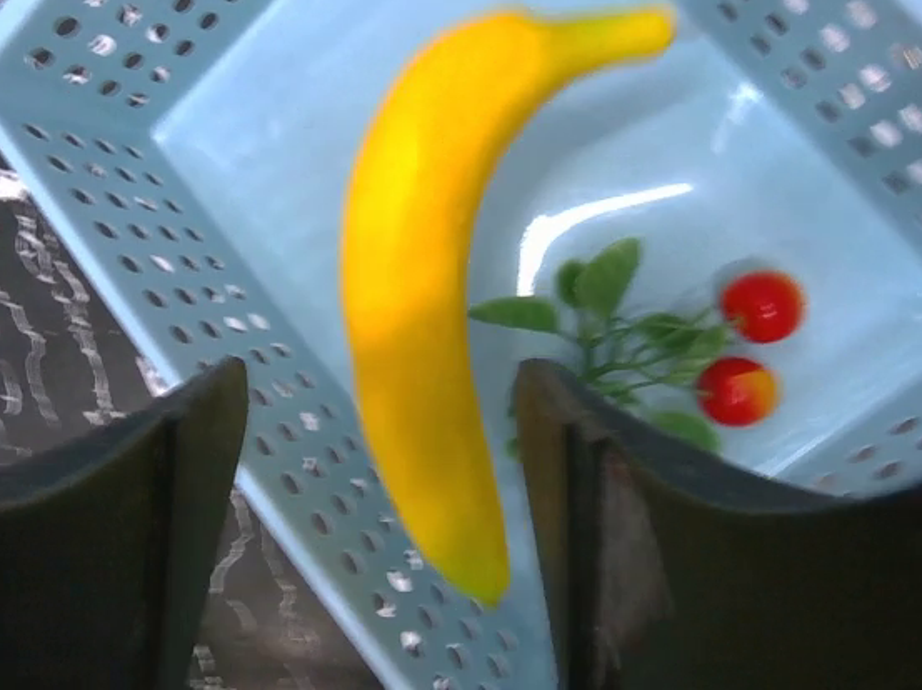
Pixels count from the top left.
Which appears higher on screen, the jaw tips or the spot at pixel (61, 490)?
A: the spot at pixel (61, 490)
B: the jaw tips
B
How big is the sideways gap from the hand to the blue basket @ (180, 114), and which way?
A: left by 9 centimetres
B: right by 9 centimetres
A
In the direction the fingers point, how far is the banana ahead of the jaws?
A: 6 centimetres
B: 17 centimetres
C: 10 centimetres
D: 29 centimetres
A
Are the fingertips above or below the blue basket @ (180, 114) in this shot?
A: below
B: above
A
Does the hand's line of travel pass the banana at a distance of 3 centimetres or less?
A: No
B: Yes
A
